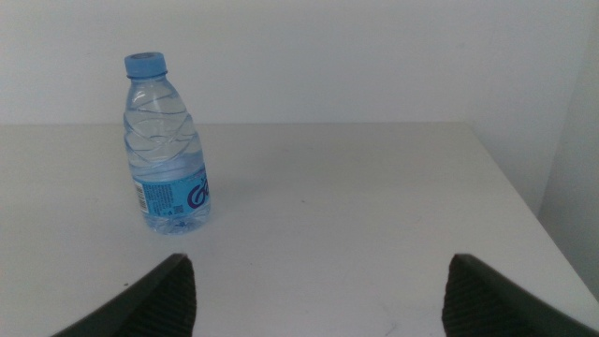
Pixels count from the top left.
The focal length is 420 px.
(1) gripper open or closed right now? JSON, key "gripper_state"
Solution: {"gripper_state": "open"}
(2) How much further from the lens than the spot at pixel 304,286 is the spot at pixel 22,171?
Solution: About 186 mm.
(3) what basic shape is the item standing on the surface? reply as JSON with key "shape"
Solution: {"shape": "roughly cylindrical, narrowing toward the top"}
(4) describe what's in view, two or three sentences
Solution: A clear plastic bottle with a blue cap and blue label stands toward the left on a pale, otherwise mostly bare surface. Plain light walls are behind it and to the right. Two dark gripper fingers reach in from the bottom corners.
